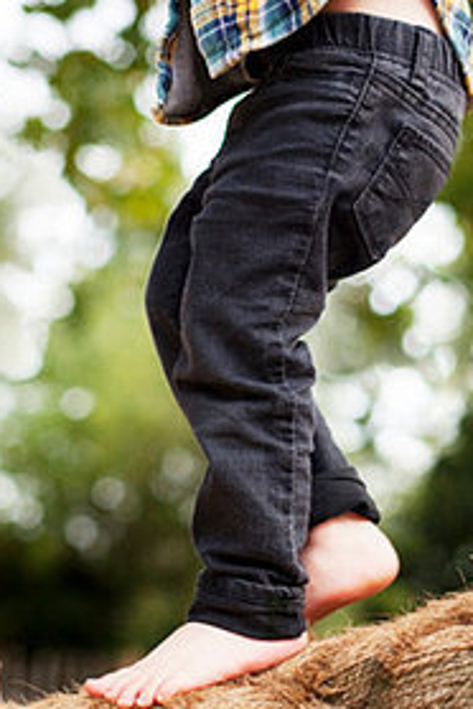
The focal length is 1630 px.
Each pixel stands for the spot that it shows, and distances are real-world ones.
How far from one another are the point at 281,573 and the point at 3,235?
7.86m

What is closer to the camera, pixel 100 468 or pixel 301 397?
pixel 301 397

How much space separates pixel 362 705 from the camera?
4.31 ft

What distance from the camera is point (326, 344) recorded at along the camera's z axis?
35.3 feet

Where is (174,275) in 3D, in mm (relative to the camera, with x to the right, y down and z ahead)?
(-65, -82, 1703)

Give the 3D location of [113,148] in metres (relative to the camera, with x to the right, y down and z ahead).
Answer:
(-0.42, -0.70, 5.53)

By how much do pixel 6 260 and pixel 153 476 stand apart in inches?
67.4

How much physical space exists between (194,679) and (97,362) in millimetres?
10005

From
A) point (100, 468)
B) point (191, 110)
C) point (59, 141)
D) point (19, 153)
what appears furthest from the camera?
point (100, 468)

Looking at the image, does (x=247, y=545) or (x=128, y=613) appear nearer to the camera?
(x=247, y=545)

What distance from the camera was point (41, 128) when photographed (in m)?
5.26

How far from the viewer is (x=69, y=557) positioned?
30.9ft

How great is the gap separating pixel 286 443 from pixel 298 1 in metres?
0.41

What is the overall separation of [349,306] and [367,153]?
322 inches

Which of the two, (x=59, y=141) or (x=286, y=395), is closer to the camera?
(x=286, y=395)

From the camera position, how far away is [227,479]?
1.51 metres

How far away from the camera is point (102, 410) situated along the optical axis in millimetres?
10735

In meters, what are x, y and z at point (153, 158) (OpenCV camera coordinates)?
(-0.33, -0.78, 6.50)

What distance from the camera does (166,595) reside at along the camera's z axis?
29.8 feet

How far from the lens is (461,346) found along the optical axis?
1085 centimetres

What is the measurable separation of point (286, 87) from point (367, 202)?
13 centimetres

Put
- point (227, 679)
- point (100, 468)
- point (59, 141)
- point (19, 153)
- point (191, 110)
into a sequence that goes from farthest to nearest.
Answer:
point (100, 468), point (19, 153), point (59, 141), point (191, 110), point (227, 679)

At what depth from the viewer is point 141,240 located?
430 inches
